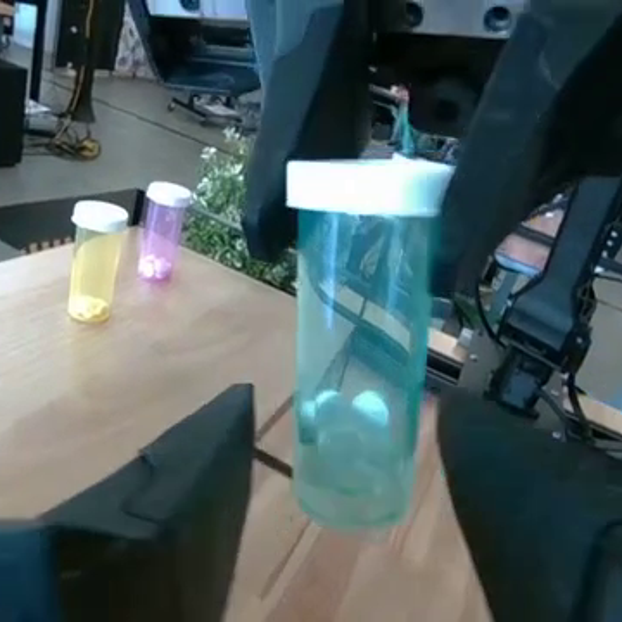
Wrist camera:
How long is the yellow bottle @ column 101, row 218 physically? 65 mm.
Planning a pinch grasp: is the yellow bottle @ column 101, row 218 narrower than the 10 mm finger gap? Nope.
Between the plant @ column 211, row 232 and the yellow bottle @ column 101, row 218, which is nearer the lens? The yellow bottle.
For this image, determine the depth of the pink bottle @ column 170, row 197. 351 mm.
